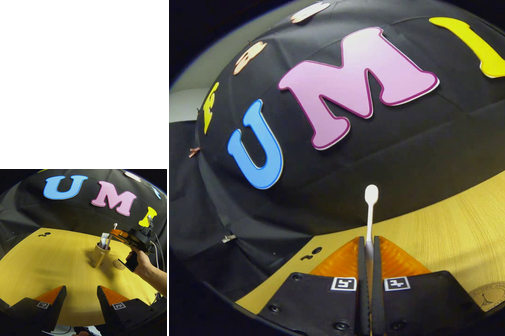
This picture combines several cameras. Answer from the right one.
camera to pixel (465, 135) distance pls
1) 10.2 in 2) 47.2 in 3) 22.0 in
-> 1
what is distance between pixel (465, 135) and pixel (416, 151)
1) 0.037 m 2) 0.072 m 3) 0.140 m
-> 3
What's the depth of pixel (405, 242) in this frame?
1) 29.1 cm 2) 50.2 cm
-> 1
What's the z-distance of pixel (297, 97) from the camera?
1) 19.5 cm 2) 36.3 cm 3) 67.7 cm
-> 2
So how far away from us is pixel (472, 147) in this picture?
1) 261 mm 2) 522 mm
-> 1
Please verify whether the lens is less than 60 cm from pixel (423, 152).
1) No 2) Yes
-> 2
